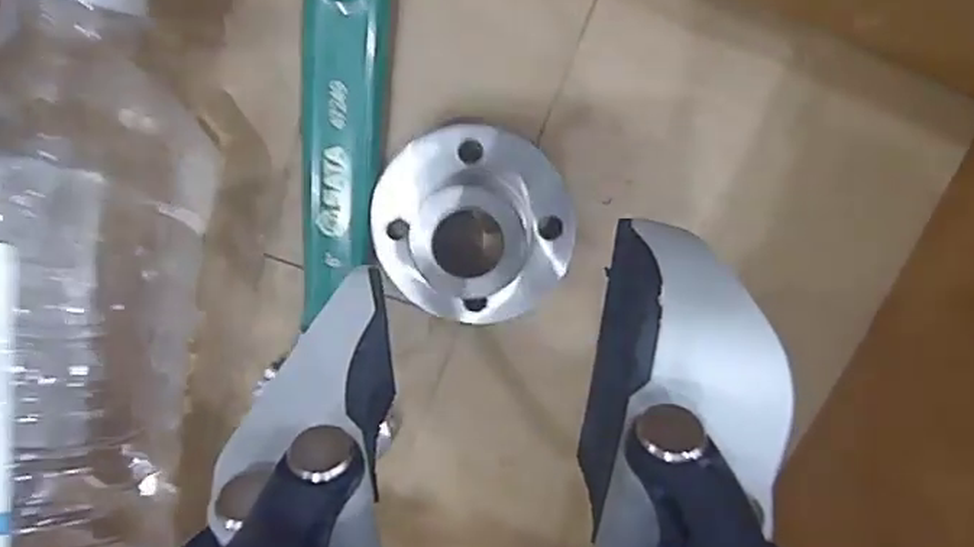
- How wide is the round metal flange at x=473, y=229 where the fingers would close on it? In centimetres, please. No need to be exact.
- Around 5cm across.
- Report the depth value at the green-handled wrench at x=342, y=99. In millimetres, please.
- About 175mm from the camera.
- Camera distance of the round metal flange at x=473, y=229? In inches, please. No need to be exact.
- It's about 7in away.
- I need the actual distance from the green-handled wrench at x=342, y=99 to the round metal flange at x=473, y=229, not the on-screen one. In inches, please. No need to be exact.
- That's roughly 2in.
